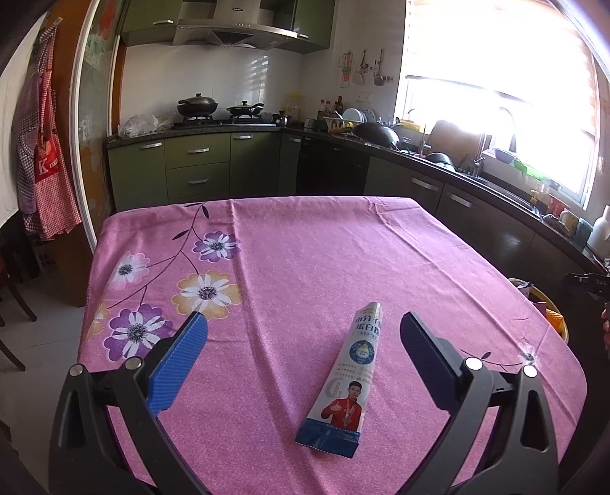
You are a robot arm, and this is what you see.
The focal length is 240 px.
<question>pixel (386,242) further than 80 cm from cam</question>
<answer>No</answer>
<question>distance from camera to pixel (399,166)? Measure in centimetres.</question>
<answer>91.2 cm</answer>
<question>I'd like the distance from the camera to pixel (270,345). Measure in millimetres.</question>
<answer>181 mm</answer>
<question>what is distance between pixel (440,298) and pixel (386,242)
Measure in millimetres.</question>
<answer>133 mm</answer>
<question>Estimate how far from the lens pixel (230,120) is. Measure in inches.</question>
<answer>62.0 in</answer>
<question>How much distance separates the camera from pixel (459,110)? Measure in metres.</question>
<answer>1.045 m</answer>
